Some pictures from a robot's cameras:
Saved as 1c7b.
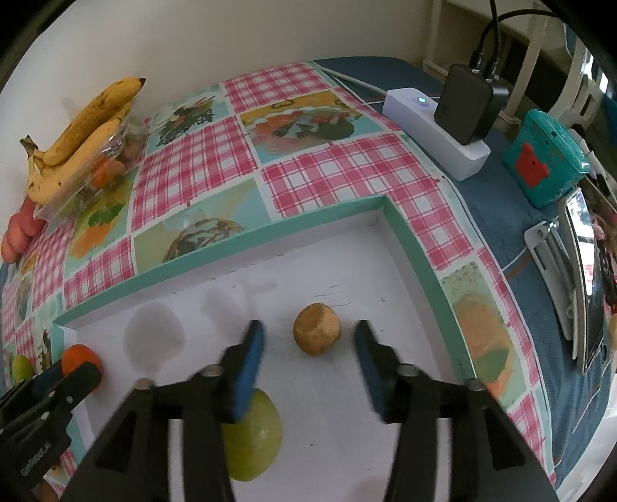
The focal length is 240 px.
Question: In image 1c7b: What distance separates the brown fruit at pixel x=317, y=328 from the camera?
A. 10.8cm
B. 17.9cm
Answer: A

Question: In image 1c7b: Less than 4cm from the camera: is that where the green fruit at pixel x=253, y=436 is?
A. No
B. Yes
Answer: A

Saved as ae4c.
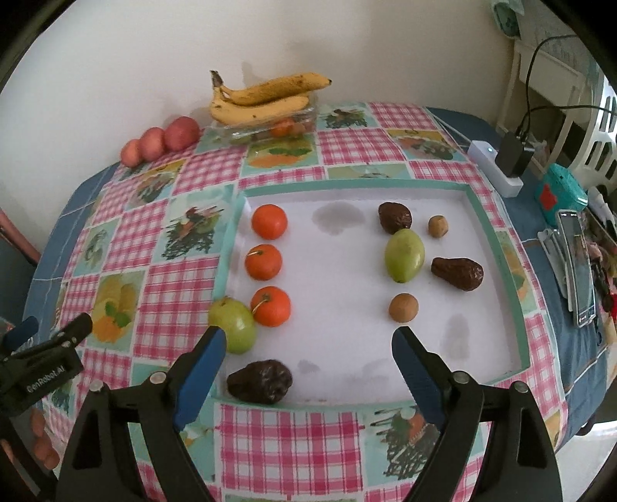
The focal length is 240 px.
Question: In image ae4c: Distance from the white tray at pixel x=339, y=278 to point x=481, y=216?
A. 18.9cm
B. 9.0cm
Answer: A

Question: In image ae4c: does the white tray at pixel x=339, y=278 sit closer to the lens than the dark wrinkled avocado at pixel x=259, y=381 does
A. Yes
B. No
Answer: B

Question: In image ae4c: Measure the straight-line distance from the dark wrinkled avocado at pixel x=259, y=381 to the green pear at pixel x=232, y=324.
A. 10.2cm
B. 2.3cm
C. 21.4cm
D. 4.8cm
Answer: D

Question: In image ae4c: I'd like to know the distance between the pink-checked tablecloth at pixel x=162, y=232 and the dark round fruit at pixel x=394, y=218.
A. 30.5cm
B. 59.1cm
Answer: A

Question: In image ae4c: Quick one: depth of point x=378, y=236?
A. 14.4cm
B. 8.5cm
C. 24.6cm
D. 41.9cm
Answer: C

